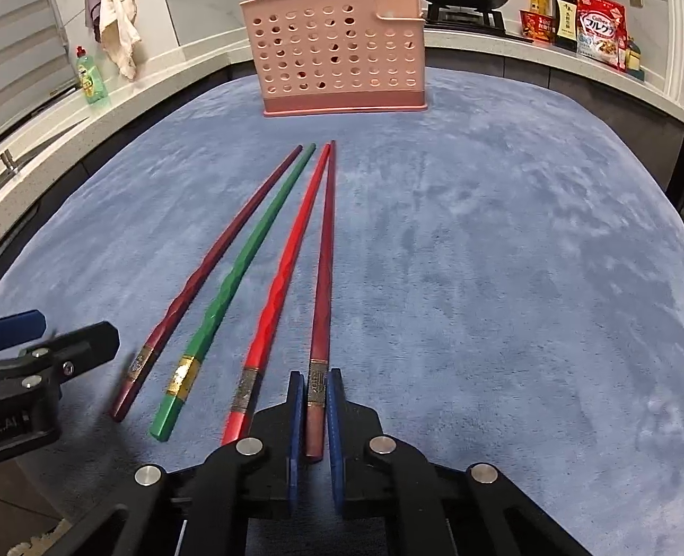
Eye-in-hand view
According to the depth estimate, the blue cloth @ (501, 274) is 0.155 m from the camera.
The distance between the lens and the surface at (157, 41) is 0.636 m.
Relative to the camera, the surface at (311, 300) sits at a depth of 0.154 m.
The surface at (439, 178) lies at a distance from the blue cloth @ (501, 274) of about 0.092 m.
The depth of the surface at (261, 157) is 0.263 m.
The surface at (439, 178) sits 0.217 m from the camera.
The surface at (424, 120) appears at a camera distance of 0.295 m.
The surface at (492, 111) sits 0.319 m from the camera.
